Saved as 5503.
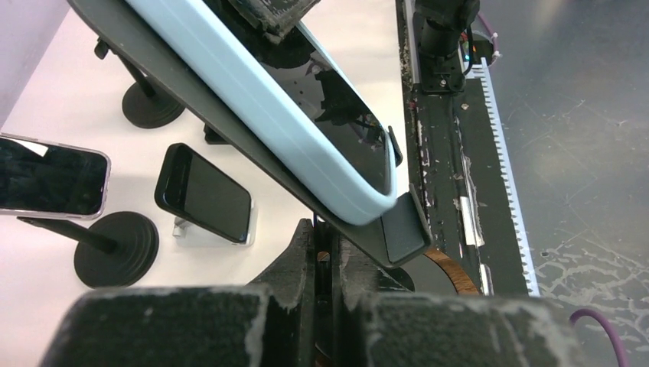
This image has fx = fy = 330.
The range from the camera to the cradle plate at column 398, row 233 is 103 mm.
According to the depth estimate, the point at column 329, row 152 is 74 mm from the camera.
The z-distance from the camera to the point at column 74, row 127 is 565 mm.
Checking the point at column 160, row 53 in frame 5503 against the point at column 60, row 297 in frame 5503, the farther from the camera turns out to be the point at column 60, row 297 in frame 5503.
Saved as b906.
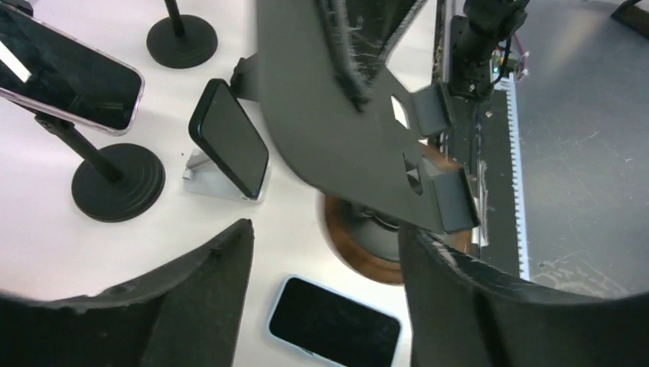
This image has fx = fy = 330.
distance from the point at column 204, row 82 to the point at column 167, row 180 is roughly 176 mm
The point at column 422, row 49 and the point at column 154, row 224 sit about 523 mm from each other.
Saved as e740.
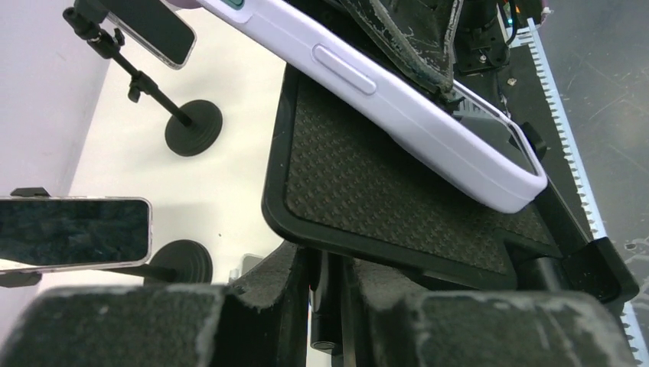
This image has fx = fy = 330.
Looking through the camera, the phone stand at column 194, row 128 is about 587 mm away.
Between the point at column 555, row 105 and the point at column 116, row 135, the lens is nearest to the point at column 555, row 105.
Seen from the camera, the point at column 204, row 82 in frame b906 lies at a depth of 525 mm.
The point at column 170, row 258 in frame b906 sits 405 mm from the camera.
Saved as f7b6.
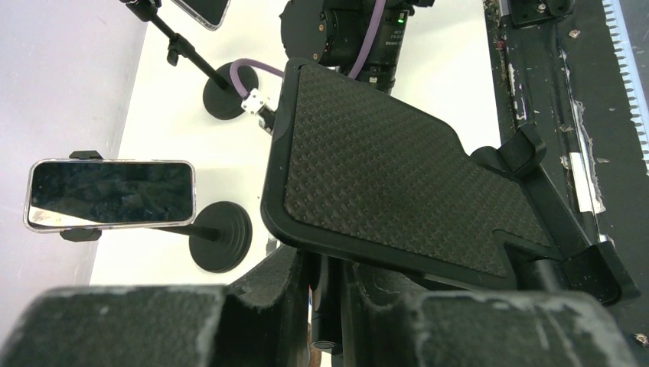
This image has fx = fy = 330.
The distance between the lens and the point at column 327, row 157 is 83 mm.
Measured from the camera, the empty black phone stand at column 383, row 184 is 86 mm away.
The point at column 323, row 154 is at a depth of 83 mm.
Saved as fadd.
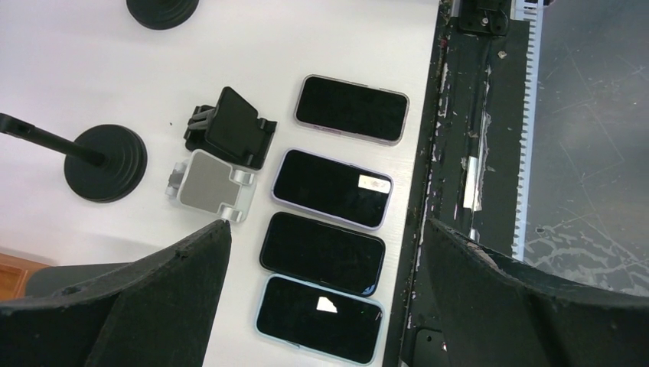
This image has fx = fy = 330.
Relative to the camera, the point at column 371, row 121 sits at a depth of 448 mm.
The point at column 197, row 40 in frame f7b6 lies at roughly 682 mm from the camera.
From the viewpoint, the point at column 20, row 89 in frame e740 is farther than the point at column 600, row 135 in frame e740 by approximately 184 mm.
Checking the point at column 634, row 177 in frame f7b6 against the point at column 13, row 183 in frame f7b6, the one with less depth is the point at column 634, row 177 in frame f7b6.
